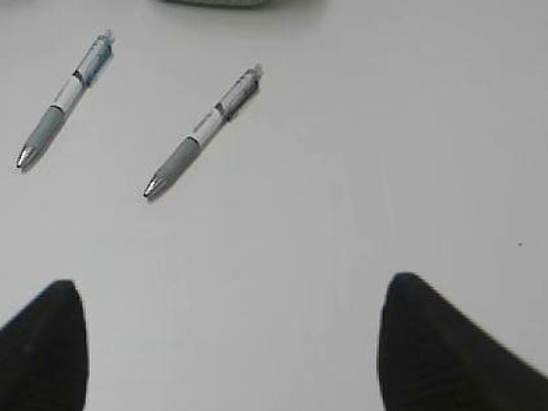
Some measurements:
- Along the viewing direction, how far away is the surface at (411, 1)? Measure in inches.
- 22.0 in.
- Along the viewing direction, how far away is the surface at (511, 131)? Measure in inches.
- 18.6 in.
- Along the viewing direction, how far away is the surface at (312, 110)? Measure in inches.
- 18.8 in.
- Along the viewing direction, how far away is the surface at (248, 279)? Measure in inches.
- 15.3 in.
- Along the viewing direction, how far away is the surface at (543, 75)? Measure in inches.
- 20.1 in.
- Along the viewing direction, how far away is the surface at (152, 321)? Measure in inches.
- 14.6 in.
